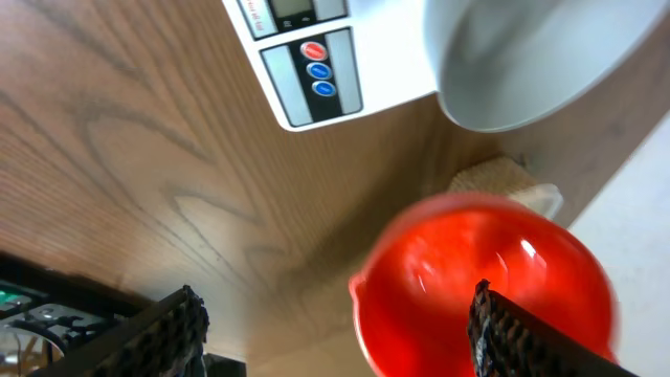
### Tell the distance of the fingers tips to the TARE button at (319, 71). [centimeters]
about 16.2 cm

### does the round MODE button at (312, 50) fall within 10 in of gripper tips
yes

